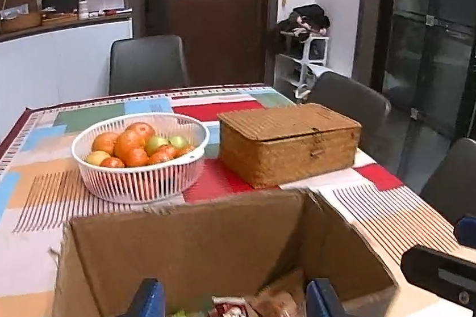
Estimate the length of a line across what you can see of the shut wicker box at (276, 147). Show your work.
Physical size ≈ 27.9 cm
Endpoints: (219, 153), (360, 139)
Apparent size = √((360 - 219)² + (153 - 139)²) = 142 px
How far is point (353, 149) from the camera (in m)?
0.667
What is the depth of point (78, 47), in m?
1.619
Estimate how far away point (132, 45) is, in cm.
153.4
